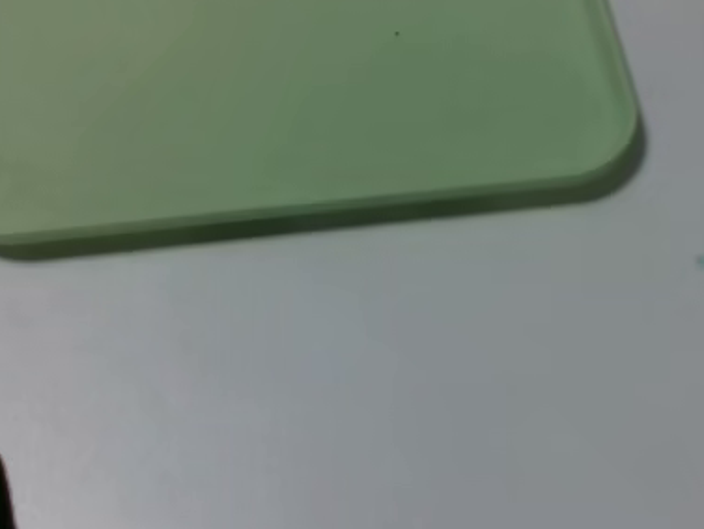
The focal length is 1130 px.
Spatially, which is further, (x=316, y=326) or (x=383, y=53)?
(x=383, y=53)

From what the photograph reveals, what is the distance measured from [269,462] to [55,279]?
0.340 ft

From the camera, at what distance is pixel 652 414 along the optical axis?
0.383 m

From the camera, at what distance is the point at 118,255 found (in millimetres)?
415

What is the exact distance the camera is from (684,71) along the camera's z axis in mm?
456

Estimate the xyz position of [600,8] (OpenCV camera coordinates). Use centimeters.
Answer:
(10.3, -10.6, 46.2)

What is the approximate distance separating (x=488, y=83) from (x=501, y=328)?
109mm

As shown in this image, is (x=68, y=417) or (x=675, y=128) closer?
(x=68, y=417)

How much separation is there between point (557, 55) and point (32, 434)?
24.7 cm

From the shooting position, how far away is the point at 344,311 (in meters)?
0.403

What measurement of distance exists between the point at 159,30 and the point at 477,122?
13.4cm

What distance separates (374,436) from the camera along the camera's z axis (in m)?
0.380

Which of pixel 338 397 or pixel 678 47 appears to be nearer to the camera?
pixel 338 397

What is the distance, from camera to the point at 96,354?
15.59 inches

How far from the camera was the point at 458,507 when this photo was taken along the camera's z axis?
368mm

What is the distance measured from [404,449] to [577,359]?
0.228 ft

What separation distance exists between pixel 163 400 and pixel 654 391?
167 millimetres

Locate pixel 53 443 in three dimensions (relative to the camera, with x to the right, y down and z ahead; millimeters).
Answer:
(-96, 58, 380)

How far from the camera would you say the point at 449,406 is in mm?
385

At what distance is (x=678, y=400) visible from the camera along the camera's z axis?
1.262ft

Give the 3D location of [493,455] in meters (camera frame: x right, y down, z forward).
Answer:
(0.047, 0.063, 0.376)
